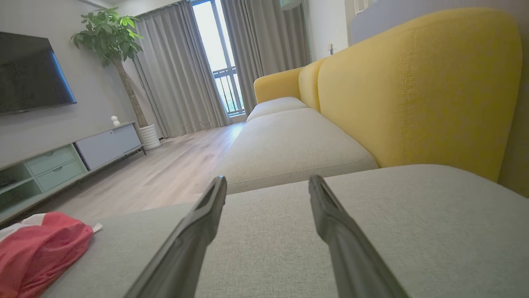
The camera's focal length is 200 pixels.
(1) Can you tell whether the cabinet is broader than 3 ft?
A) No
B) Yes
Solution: A
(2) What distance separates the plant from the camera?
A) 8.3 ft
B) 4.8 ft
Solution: A
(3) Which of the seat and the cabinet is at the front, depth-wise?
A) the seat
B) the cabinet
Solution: A
